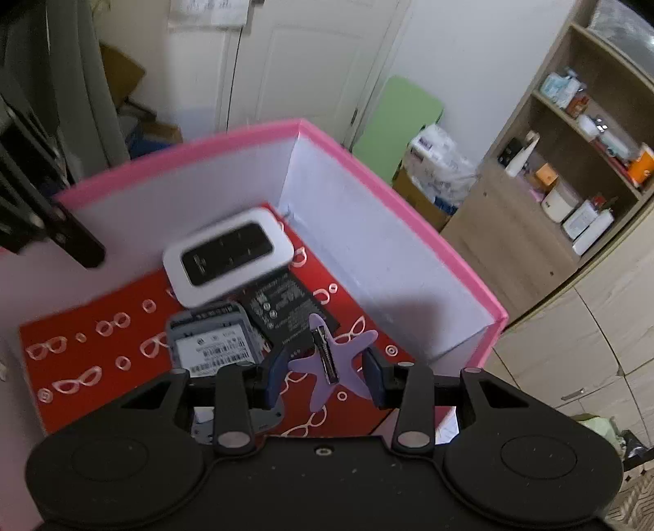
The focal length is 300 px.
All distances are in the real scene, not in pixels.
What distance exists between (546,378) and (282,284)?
109.5 cm

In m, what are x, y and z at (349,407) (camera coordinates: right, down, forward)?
(0.020, 0.092, 0.213)

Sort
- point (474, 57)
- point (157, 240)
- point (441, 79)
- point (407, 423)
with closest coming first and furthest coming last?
1. point (407, 423)
2. point (157, 240)
3. point (474, 57)
4. point (441, 79)

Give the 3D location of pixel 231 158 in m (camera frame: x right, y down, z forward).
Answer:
(-0.066, -0.090, 0.203)

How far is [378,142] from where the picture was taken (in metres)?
1.529

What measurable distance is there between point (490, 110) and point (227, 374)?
1.448 m

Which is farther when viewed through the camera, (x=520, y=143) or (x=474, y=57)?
(x=474, y=57)

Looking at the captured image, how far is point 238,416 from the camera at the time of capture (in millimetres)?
65

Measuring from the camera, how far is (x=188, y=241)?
22.9cm

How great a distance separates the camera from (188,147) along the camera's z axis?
17.0 centimetres

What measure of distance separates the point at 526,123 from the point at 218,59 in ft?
3.772

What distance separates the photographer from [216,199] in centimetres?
22.4

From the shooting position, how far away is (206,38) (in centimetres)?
78.7

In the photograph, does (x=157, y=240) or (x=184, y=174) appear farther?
(x=157, y=240)

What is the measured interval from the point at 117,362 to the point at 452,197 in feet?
4.247

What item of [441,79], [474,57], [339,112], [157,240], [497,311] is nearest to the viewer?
[497,311]

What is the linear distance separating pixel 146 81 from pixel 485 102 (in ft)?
4.534

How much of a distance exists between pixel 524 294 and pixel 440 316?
3.060 ft

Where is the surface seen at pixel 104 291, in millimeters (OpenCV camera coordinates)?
(-168, 8, 193)

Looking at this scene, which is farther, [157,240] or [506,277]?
[506,277]

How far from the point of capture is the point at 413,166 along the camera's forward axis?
49.38 inches

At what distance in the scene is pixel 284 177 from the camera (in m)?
0.257

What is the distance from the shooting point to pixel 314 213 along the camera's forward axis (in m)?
0.249
